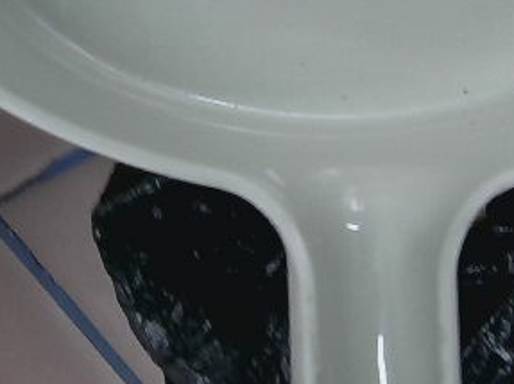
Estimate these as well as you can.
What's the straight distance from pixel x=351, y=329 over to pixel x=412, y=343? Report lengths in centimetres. 1.2
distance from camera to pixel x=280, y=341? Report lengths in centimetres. 46.0
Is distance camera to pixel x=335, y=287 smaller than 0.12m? No
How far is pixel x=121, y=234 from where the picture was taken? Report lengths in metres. 0.427
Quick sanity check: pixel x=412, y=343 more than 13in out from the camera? No
